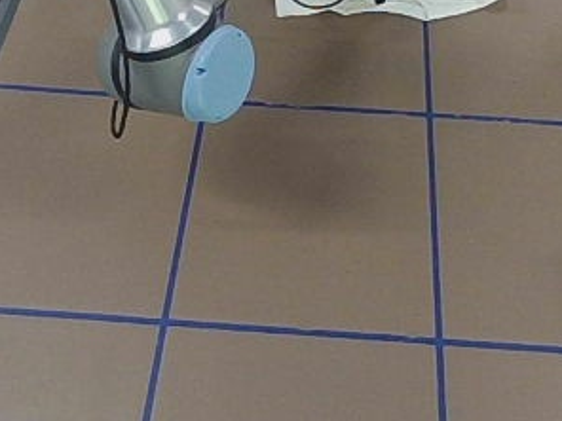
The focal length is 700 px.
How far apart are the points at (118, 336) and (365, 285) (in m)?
0.367
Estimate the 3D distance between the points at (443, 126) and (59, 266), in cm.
67.1
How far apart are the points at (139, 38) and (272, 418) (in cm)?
53.8
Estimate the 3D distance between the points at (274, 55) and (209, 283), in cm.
45.3
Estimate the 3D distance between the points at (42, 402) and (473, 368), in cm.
59.6
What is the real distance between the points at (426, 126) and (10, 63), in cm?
76.9
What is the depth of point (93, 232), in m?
1.099
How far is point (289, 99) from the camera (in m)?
1.254
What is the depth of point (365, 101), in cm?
125.5
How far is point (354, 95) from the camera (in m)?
1.261
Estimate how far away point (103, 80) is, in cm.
86.8
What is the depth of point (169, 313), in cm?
102.8
